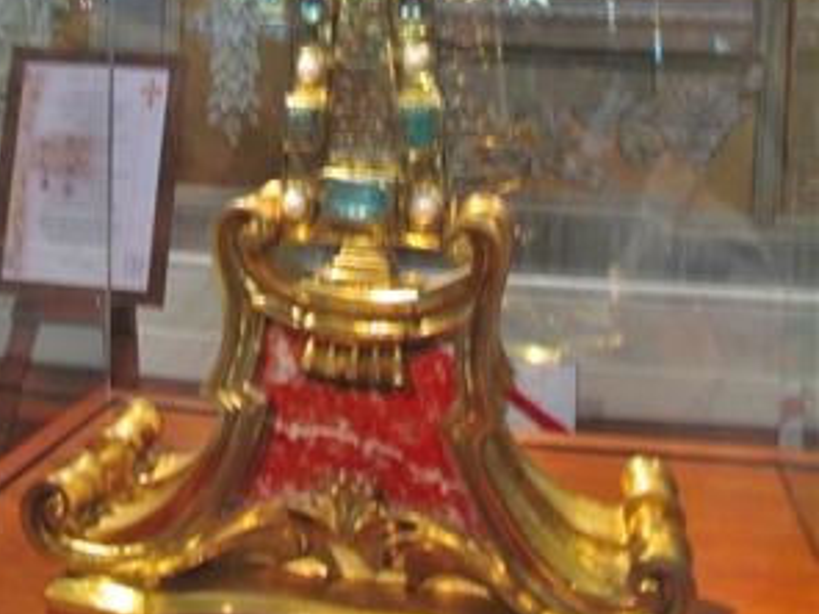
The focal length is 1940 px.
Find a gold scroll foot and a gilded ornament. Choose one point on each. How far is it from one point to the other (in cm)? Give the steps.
Gold scroll foot: at (369, 479), depth ~ 95.1 cm
Gilded ornament: at (380, 134), depth ~ 96.1 cm
Gap in the image plane ~ 16.9 cm
Depth gap = 96.1 - 95.1 = 1.0 cm
Straight-line distance = sqrt(gap in the image plane**2 + depth gap**2) = sqrt(16.9**2 + 1.0**2) = 16.9 cm
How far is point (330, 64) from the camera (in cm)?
96.8
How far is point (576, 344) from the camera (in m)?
1.181
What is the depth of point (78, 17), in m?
1.283
